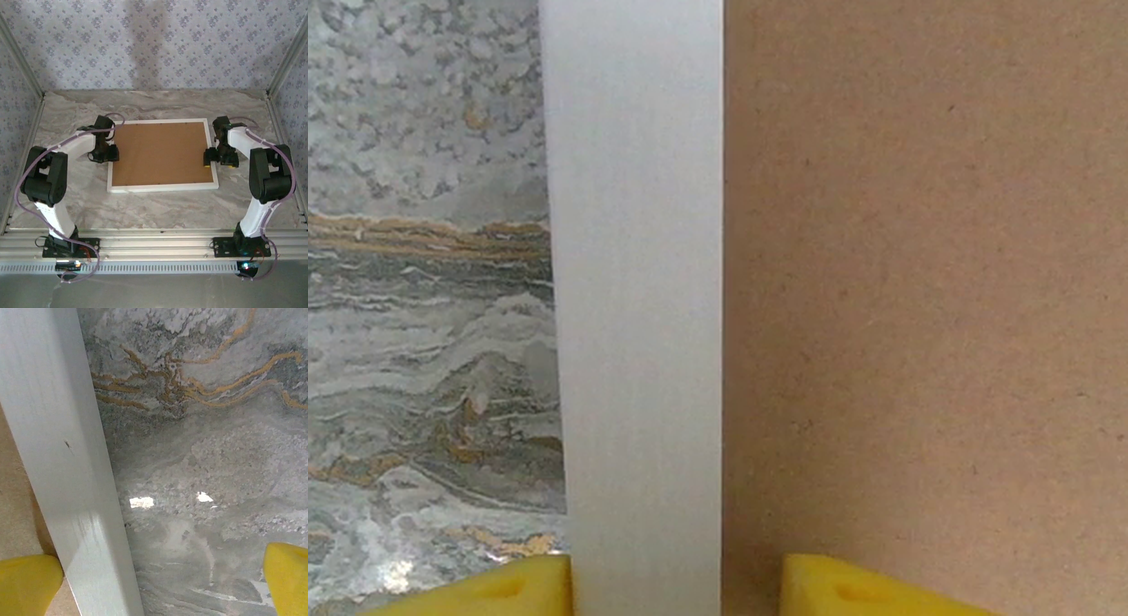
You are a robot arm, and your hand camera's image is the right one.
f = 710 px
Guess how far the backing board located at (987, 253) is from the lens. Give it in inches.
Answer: 4.0 in
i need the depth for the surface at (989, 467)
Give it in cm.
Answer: 10.8 cm
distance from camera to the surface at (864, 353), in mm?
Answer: 102 mm
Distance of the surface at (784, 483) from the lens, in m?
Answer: 0.105 m
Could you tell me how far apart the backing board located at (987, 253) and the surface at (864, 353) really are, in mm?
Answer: 22 mm
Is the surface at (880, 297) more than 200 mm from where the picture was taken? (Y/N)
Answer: N
